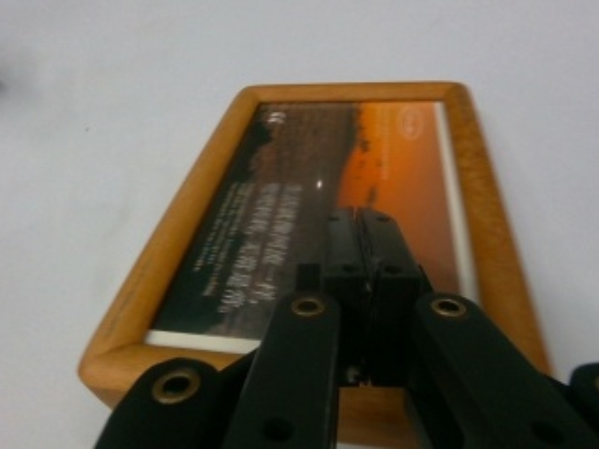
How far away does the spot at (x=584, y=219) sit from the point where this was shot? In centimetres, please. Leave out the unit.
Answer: 17.4
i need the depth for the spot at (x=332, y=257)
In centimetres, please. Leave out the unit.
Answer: 8.6
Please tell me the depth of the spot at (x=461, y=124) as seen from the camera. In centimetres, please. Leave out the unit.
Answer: 19.2
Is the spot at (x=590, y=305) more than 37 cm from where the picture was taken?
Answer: No.
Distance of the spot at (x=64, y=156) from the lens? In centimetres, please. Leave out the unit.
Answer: 24.2
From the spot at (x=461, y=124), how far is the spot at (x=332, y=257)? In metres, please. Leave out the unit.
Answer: 0.139
